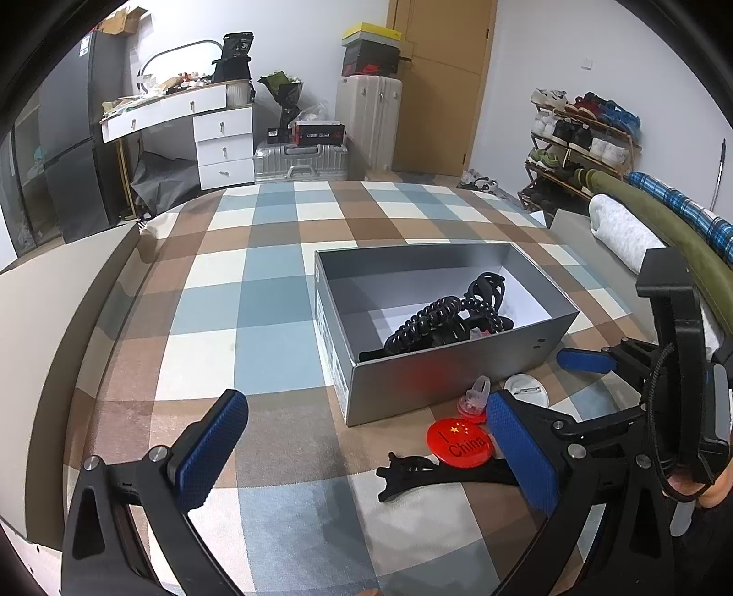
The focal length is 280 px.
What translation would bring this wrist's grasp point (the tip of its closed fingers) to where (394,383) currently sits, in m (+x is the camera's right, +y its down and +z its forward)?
(0.014, 0.001, 0.011)

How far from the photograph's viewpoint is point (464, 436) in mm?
154

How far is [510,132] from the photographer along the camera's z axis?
1.616 m

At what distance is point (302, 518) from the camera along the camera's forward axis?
0.393ft

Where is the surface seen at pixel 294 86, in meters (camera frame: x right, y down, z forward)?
(-0.433, -1.366, 1.251)

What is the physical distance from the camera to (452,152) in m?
2.065

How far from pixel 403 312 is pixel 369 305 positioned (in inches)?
1.26

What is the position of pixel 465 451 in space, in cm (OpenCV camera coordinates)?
(5.7, 8.0, 14.3)

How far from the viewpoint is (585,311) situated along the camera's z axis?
0.288 metres

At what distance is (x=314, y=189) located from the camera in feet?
1.497

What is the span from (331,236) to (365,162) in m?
1.409

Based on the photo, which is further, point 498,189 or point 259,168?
point 498,189

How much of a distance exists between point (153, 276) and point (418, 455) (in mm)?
313

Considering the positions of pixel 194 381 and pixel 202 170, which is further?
pixel 202 170

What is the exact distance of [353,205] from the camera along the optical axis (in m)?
0.415

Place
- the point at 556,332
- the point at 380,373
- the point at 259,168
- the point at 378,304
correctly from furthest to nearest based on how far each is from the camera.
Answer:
the point at 259,168 → the point at 378,304 → the point at 556,332 → the point at 380,373

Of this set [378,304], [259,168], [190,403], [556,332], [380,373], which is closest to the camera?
[380,373]

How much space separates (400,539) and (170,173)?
79.16 inches

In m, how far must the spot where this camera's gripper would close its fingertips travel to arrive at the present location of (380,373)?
0.010

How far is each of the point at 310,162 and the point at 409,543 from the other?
4.784ft

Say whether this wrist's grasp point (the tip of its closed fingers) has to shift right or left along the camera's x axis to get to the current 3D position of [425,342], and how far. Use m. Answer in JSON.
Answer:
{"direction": "right", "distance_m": 0.033}

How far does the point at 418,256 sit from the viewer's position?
0.215 m

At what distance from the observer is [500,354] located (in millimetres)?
163

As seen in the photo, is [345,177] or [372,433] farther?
[345,177]

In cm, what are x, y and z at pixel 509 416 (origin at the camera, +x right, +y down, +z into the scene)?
(5.1, 3.7, 8.7)

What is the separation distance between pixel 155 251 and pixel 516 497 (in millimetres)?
445

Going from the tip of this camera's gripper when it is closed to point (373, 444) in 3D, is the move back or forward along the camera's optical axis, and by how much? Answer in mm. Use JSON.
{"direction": "forward", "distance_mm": 27}
